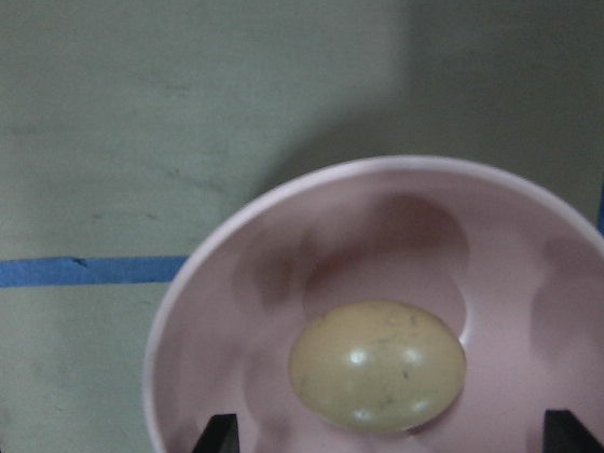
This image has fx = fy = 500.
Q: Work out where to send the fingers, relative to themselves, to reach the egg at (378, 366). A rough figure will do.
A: Left by 0 inches, up by 1 inch, back by 1 inch.
